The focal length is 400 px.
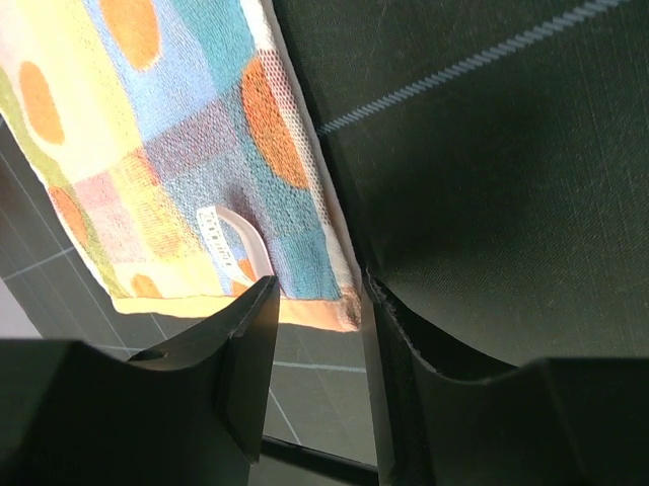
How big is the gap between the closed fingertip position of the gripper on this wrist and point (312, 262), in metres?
0.02

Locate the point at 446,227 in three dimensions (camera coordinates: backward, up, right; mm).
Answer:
(-130, 5, 39)

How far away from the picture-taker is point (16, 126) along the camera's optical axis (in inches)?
10.64

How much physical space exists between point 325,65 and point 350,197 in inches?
1.81

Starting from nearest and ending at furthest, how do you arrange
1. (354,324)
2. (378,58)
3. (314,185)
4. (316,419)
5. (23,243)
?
1. (378,58)
2. (314,185)
3. (354,324)
4. (316,419)
5. (23,243)

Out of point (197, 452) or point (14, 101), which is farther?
point (14, 101)

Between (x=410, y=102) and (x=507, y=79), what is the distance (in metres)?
0.03

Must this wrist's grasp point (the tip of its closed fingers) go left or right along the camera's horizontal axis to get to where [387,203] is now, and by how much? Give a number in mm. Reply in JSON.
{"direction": "right", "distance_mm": 24}

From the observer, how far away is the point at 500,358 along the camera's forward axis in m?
0.14

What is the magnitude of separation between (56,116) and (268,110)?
169 mm

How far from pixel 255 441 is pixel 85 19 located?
0.19 metres

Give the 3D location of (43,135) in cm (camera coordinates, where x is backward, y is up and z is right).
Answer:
(-25.3, 6.9, -18.3)

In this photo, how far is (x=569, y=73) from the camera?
9.3cm

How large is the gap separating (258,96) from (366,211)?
5.6 cm

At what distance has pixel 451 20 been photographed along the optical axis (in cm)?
10.2

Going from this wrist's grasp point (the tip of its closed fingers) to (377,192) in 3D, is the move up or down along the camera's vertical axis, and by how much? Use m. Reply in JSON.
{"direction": "up", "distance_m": 0.035}

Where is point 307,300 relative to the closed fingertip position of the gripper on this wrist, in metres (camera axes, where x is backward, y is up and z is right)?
(-0.023, -0.007, -0.005)

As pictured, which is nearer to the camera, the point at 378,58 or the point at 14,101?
the point at 378,58

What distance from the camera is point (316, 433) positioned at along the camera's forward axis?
24.4 centimetres

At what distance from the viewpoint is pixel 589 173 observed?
0.10 metres

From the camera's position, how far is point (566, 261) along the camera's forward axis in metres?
0.11

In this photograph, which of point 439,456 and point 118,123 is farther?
point 118,123

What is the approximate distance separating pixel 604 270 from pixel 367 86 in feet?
0.28

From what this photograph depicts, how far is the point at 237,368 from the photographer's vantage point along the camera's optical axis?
8.0 centimetres

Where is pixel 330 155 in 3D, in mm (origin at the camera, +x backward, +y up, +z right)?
(-143, 31, 1)

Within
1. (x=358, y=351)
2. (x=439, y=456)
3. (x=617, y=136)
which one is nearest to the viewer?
(x=439, y=456)

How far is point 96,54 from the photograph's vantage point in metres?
0.18
